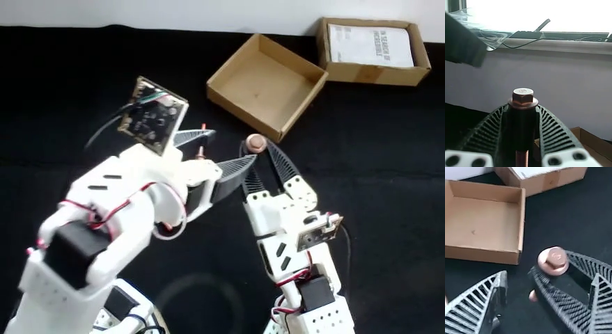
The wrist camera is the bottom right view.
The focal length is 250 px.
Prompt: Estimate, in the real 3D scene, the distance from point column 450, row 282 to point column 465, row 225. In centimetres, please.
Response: 11.4 cm

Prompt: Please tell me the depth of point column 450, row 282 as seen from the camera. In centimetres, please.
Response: 37.3 cm

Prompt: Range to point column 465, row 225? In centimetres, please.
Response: 43.8 cm

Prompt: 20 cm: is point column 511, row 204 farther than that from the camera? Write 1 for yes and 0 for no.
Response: 1

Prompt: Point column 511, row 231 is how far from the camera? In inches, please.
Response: 17.5 in

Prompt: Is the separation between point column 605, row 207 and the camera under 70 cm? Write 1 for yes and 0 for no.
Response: 1

